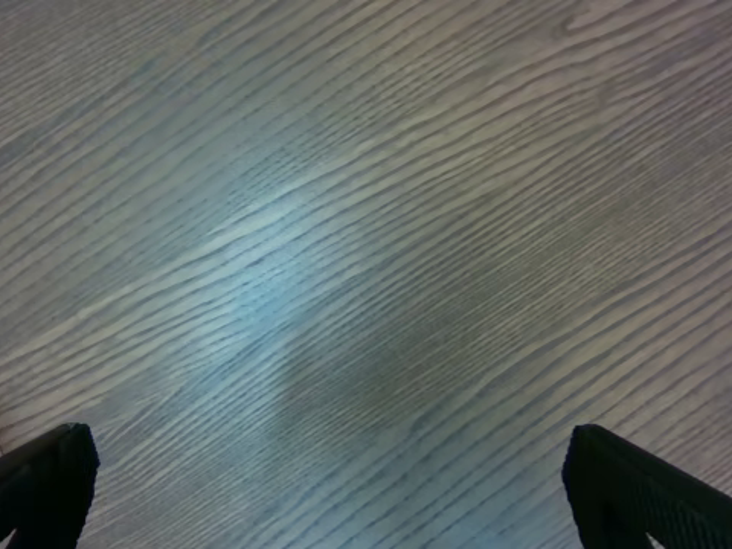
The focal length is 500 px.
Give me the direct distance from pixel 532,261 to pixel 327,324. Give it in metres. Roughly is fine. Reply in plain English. 0.14 m or so.
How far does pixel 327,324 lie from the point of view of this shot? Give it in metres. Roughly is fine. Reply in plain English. The camera is 0.31 m from pixel 327,324.
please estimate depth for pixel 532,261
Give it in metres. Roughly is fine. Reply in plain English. I'd say 0.33 m.
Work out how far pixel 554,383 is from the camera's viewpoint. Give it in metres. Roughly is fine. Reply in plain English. Maybe 0.32 m.
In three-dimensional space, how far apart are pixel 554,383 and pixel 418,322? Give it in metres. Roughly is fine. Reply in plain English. I'd say 0.09 m.
